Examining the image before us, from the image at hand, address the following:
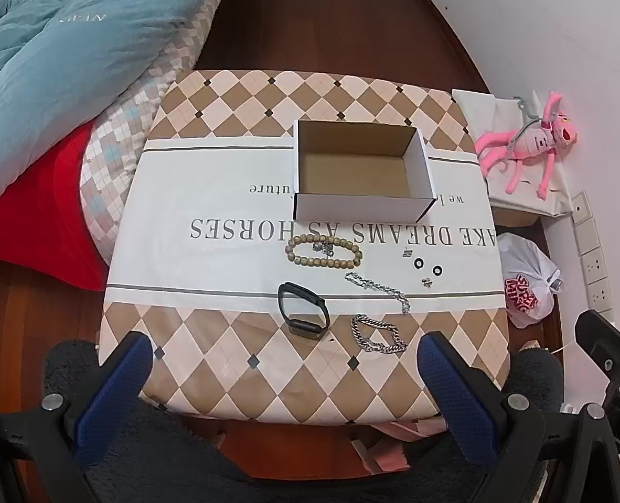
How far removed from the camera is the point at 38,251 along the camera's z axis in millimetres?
489

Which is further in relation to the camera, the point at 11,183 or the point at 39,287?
the point at 39,287

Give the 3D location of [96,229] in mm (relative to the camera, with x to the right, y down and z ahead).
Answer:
(-340, -32, 433)

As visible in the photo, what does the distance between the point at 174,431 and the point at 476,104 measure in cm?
114.0

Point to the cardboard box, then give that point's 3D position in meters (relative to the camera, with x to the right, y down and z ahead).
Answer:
[360,200], at (0.061, -0.061, 0.386)

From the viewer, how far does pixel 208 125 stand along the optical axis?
19.08 inches

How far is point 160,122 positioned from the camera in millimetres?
482

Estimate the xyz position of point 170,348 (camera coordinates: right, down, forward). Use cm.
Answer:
(-17.2, 12.4, 36.4)

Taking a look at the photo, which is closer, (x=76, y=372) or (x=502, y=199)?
(x=76, y=372)

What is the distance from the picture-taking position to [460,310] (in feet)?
1.345

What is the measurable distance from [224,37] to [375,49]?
2.329 ft

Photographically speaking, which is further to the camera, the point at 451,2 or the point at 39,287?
the point at 451,2

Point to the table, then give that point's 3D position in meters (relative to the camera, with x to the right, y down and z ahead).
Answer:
(227, 355), at (-0.098, 0.127, 0.369)

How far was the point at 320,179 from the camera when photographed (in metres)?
0.459

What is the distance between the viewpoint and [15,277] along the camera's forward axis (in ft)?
2.542

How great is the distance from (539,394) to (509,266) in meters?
0.528

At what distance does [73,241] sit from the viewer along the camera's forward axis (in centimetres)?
44.5

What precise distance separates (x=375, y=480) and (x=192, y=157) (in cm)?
54.1

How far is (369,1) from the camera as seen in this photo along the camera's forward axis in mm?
1452
